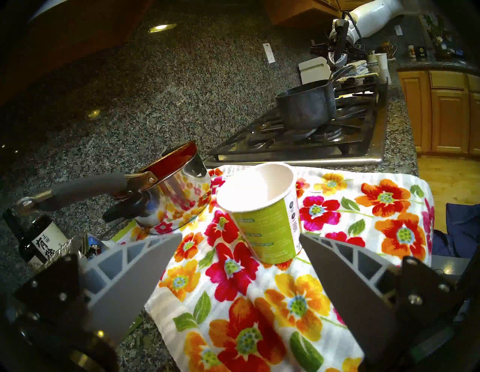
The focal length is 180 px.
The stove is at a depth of 32.7 cm.
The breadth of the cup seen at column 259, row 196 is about 6.6 cm.
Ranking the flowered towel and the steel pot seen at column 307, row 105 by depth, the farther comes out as the steel pot.
